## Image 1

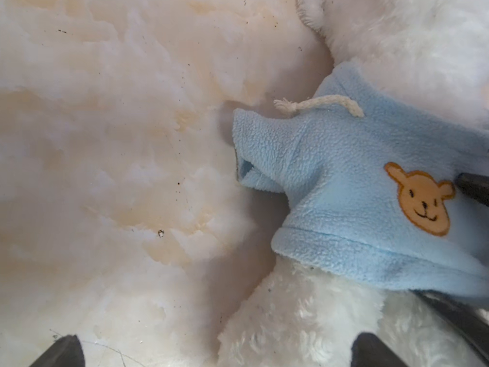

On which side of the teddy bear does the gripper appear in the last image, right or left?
left

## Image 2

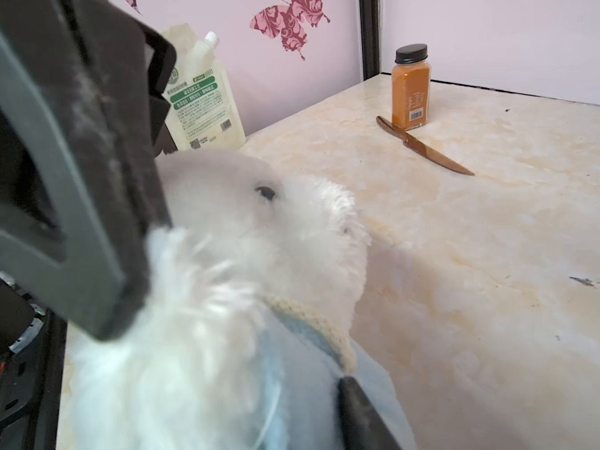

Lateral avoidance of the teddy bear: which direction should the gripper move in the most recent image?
right

